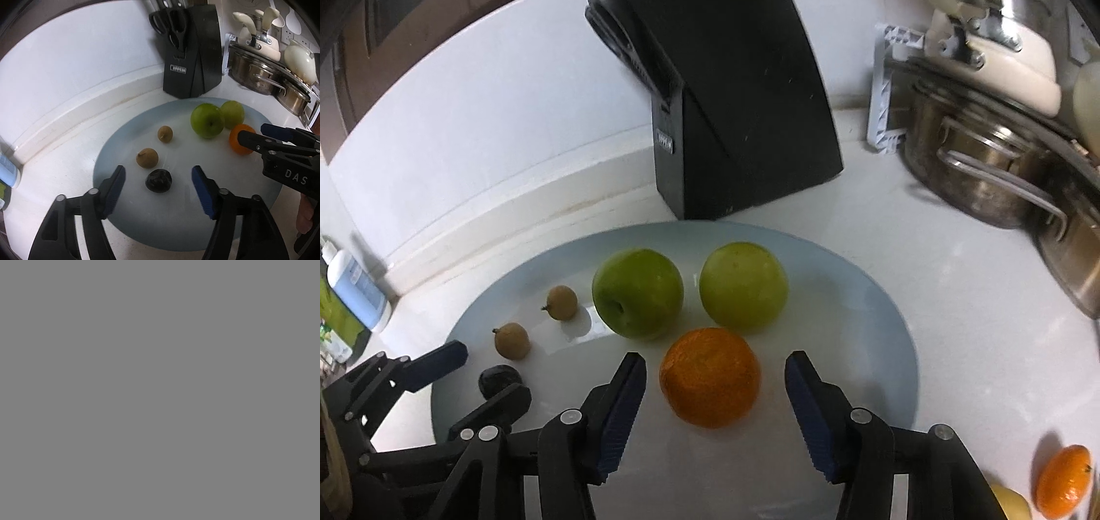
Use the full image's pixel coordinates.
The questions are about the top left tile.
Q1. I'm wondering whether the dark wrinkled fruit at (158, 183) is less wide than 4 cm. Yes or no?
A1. yes

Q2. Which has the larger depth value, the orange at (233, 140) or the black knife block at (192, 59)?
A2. the black knife block

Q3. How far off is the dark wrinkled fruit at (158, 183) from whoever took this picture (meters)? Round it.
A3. approximately 0.12 m

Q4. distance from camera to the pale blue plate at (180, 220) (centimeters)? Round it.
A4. approximately 11 cm

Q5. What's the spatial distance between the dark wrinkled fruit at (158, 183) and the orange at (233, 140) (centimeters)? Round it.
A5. approximately 12 cm

